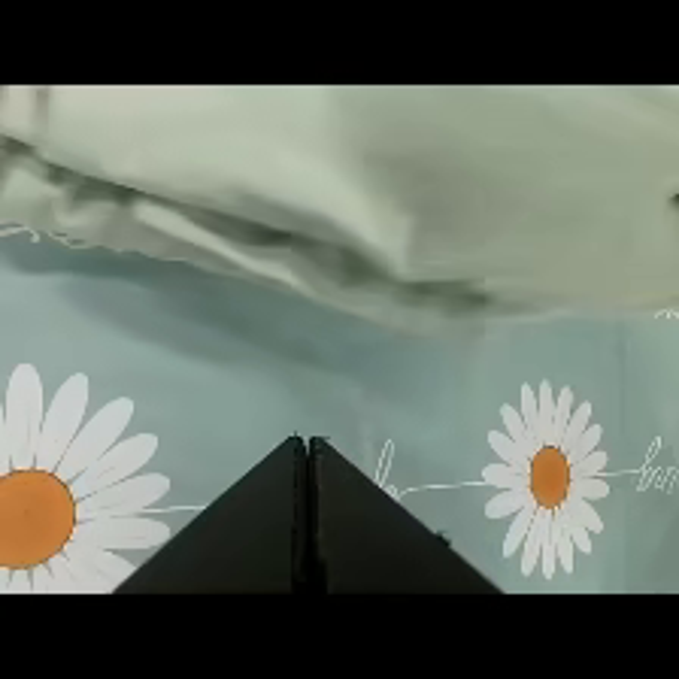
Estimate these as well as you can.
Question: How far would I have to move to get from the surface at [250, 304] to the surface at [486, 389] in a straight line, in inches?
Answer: About 6.5 inches.

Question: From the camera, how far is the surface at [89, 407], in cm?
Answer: Maybe 30.3 centimetres.

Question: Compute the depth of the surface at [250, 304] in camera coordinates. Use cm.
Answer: 35.0 centimetres from the camera.

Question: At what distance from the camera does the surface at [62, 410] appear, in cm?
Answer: 29.7 centimetres from the camera.

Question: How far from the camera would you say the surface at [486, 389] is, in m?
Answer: Somewhere near 0.437 metres.

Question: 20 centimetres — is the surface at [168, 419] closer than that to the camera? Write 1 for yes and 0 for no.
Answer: 0

